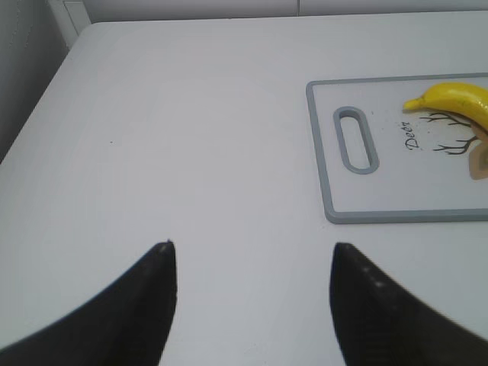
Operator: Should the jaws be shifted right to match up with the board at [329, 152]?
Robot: yes
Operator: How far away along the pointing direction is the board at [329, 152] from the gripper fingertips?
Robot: 31.9 centimetres more.
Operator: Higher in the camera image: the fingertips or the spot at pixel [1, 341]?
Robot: The fingertips are higher in the camera image.
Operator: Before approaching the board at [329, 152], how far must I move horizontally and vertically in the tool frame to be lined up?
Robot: It's 9.4 centimetres to the right and 6.0 centimetres down.
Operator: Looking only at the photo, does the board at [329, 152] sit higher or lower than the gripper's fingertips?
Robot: The board at [329, 152] is higher in the photo.
